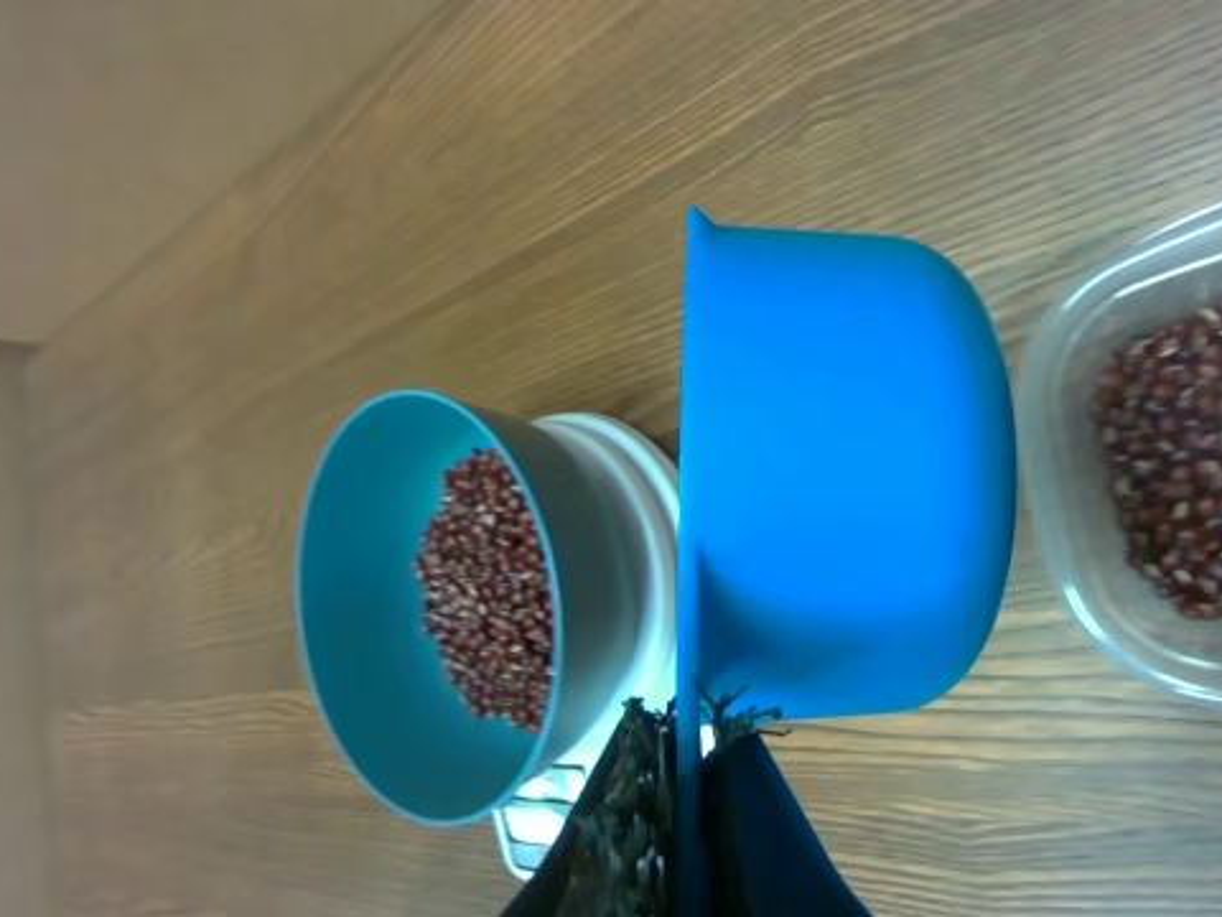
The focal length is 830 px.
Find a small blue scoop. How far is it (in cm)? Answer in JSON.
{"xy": [849, 429], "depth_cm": 9.8}
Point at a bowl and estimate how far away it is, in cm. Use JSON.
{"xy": [446, 762], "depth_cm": 35.4}
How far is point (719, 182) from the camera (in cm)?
36.6
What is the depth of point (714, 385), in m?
0.095
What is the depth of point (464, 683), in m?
0.385
